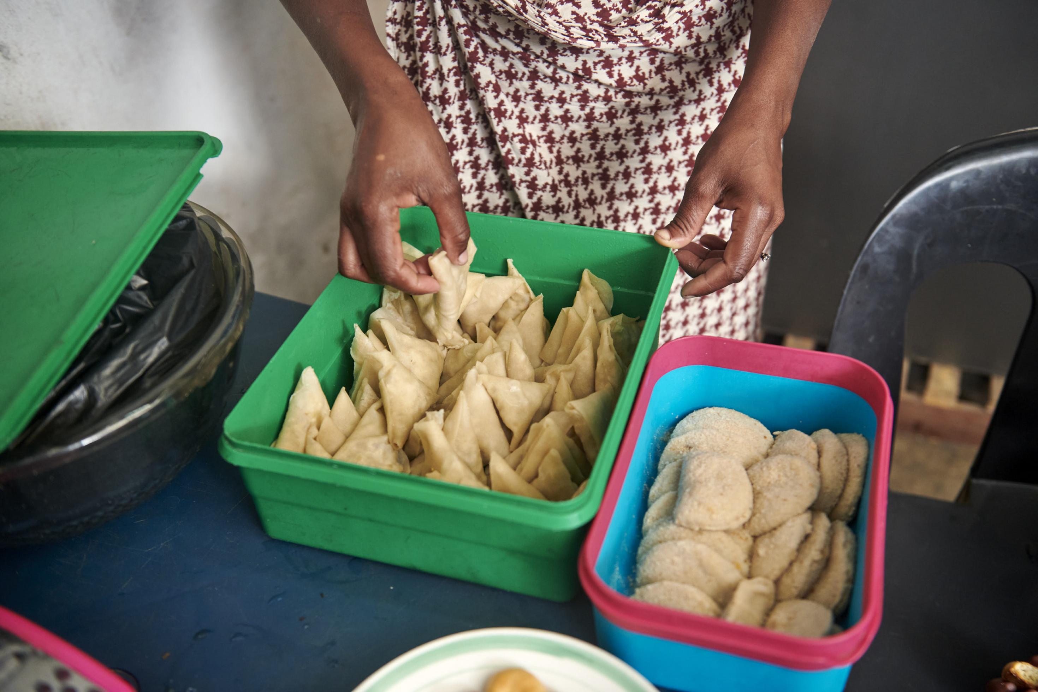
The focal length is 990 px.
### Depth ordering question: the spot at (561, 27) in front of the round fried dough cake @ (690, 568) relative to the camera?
no

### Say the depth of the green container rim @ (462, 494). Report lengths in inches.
approx. 24.3 inches

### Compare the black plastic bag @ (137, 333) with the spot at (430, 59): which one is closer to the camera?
the black plastic bag @ (137, 333)

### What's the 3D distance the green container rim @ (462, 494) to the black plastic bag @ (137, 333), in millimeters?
approx. 262 millimeters

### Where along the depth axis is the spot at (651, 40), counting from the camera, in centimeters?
approx. 93.9 centimeters

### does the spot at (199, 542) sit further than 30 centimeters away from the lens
yes

